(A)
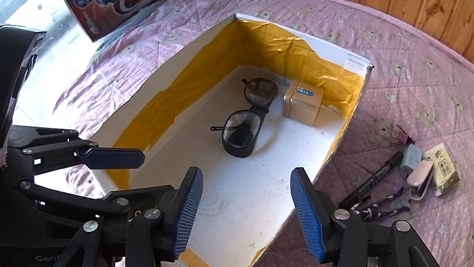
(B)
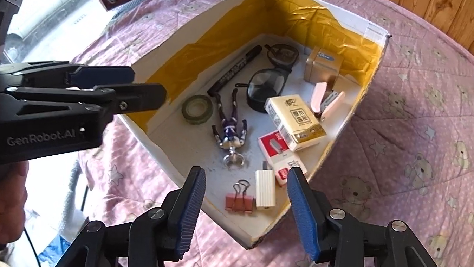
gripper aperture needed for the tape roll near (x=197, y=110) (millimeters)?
I'd estimate 49mm.
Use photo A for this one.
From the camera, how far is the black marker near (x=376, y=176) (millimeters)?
It's about 253mm away.
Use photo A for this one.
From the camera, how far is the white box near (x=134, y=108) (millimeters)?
It's roughly 257mm from the lens.
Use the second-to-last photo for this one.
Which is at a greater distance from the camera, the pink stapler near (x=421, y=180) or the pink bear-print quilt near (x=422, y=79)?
Farther: the pink bear-print quilt
